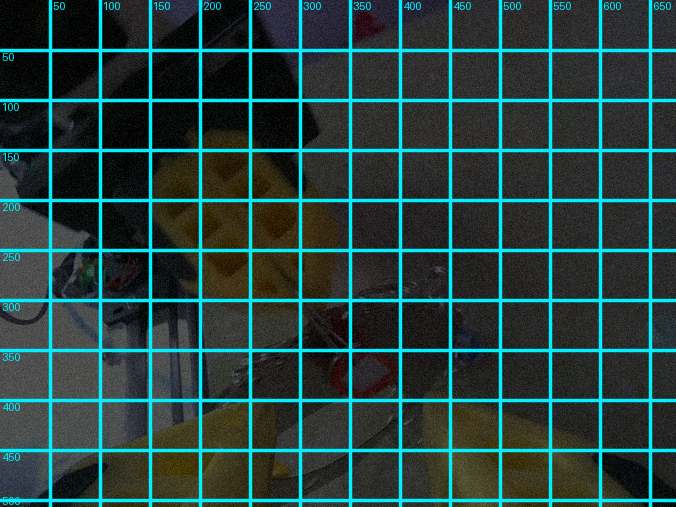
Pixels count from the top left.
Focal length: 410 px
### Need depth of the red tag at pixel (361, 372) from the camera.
About 14.1 centimetres

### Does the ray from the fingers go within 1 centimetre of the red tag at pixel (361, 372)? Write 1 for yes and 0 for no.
0

